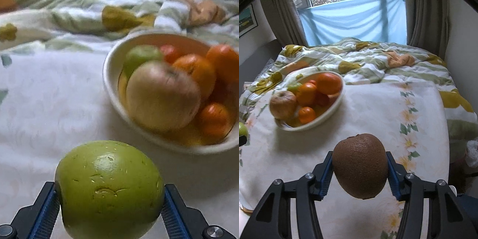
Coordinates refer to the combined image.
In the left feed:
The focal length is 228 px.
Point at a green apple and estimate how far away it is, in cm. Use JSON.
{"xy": [108, 194], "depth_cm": 8.6}
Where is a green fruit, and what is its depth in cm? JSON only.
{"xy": [142, 55], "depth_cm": 24.6}
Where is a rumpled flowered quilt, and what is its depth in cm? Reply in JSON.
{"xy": [38, 1], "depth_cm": 71.3}
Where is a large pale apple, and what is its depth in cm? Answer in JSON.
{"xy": [161, 96], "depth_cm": 18.7}
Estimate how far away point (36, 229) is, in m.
0.076
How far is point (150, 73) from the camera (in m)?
0.195
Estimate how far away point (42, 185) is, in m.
0.214
